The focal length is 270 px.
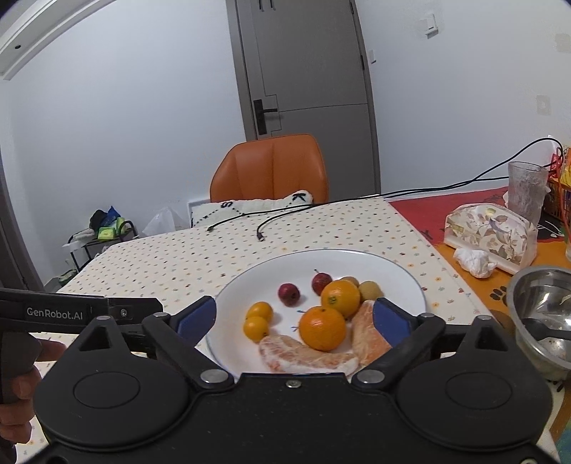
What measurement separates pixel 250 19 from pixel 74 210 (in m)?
2.061

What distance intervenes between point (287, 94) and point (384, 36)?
2.425ft

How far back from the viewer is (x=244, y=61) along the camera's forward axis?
146.2 centimetres

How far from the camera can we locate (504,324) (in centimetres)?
19.6

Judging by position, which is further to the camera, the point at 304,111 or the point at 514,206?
the point at 304,111

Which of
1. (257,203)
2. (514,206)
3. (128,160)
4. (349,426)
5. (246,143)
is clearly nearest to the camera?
(349,426)

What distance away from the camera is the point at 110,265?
1.585 feet

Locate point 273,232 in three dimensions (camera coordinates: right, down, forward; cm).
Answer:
(-3.8, -0.6, 51.1)

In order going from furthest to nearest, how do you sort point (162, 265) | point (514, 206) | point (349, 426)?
point (162, 265)
point (514, 206)
point (349, 426)

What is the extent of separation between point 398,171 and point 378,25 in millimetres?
940

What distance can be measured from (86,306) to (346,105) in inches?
72.21

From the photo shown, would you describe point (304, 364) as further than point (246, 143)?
No

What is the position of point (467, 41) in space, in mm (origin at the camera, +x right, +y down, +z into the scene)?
(610, -683, 592)

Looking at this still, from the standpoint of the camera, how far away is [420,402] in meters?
0.044

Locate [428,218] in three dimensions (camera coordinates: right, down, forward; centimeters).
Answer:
(26.0, -3.3, 46.8)

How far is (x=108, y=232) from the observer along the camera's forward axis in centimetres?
160.6

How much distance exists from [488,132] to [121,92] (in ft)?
7.123

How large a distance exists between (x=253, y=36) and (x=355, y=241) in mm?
1681

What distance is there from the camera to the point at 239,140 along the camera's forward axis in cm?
168.2

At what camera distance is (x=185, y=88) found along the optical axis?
1.500 metres

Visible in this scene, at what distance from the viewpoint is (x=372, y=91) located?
1.578 metres

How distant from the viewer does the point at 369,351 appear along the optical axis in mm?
195

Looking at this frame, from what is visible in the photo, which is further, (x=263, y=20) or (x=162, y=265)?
(x=263, y=20)
